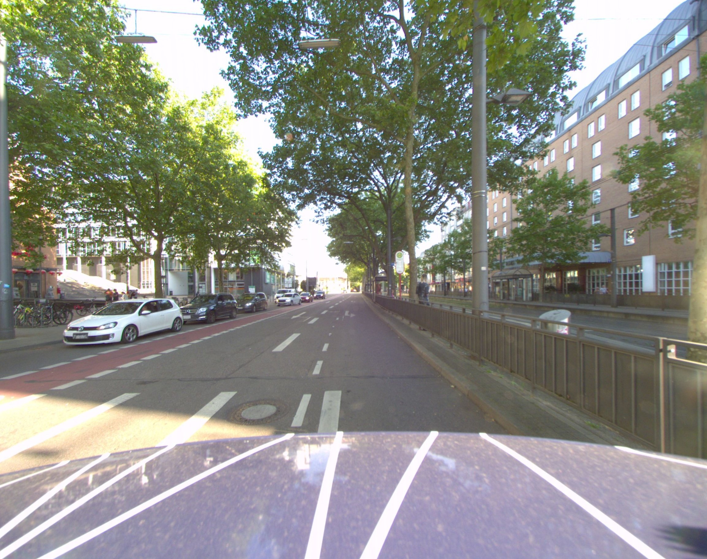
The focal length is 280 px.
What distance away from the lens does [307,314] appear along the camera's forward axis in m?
19.9

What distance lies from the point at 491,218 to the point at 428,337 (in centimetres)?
5963

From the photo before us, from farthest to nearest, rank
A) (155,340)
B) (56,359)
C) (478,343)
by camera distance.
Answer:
(155,340)
(56,359)
(478,343)

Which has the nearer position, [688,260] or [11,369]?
[11,369]

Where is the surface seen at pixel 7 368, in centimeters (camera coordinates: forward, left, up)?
(626, 842, -216)

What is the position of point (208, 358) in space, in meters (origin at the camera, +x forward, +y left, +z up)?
(6.99, 3.81, -2.07)

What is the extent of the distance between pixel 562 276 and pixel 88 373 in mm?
49044

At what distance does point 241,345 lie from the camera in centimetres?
861

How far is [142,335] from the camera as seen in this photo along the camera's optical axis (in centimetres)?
927

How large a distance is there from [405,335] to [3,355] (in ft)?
38.6

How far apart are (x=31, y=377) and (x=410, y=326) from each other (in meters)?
10.3

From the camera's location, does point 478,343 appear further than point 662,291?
No

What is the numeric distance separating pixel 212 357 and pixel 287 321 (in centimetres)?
850

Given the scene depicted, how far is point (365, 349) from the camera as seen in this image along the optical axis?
7762 millimetres

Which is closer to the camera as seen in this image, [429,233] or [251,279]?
[429,233]

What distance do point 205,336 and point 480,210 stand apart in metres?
10.3

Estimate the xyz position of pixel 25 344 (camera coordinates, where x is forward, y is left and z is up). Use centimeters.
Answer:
(857, 1086, -214)

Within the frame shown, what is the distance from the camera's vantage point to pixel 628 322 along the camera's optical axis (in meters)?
13.8

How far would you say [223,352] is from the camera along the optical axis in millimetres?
7735

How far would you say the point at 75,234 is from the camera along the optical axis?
60.6 ft

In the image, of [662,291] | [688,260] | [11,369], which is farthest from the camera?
[662,291]

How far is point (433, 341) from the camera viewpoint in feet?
25.4

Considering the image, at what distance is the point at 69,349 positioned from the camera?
25.5 ft
